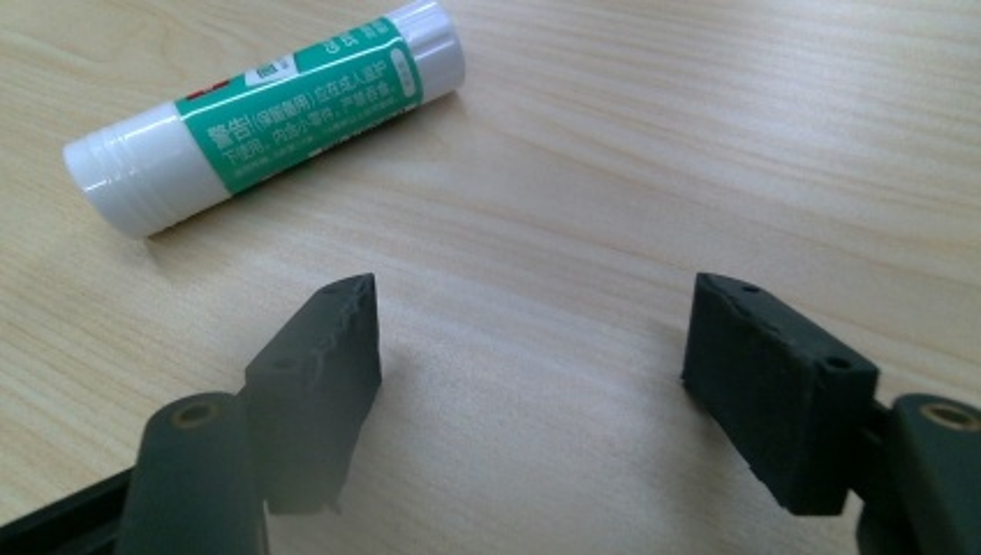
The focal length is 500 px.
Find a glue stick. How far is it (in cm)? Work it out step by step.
Location: (158, 167)
Opposite edges: (88, 198), (456, 40)
Size in pixels = √((456 - 88)² + (198 - 40)²) = 400 px
True size ≈ 9.7 cm
Distance = focal length × true size / size in pixels = 500 × 9.7 / 400 = 12.1 cm
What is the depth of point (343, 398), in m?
0.075
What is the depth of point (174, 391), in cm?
11.1
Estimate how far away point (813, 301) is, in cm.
11.8
